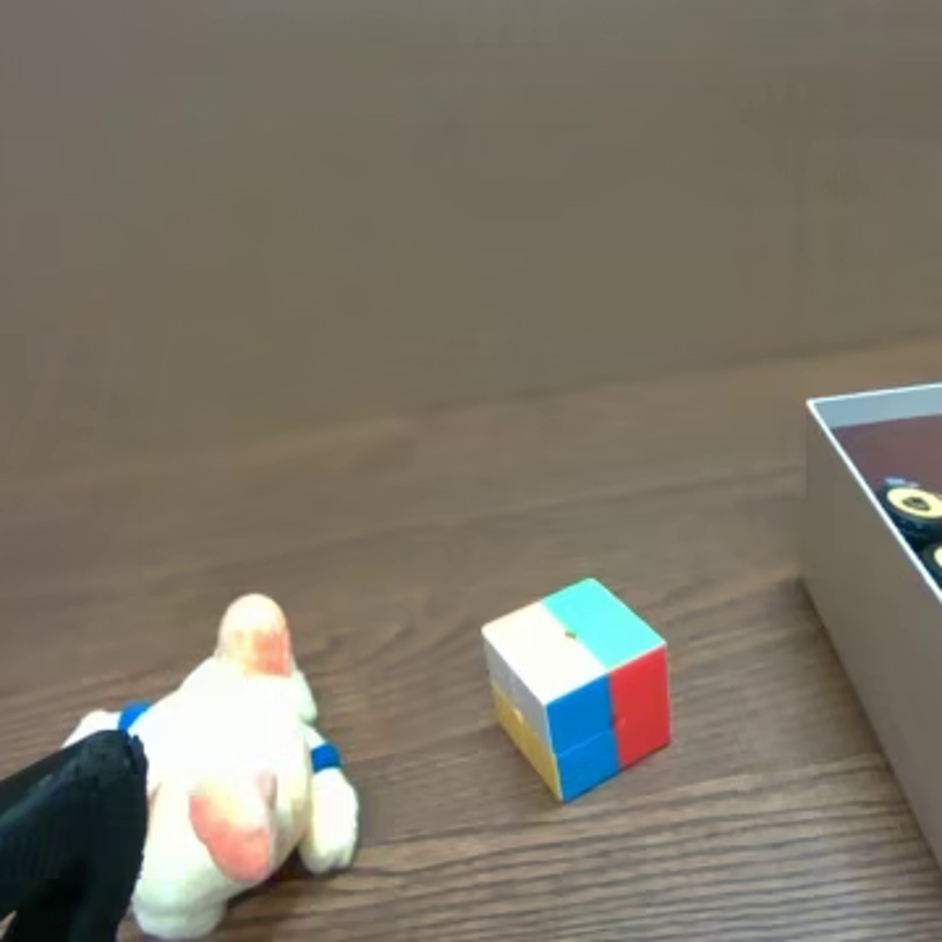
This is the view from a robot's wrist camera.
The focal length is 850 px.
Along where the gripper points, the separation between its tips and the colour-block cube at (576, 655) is 163 mm.
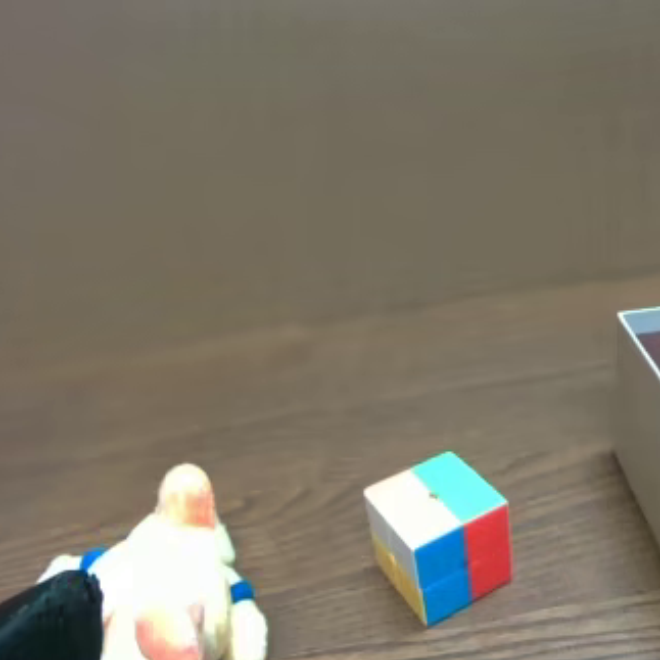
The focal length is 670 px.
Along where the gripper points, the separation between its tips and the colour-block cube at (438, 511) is 163 mm.
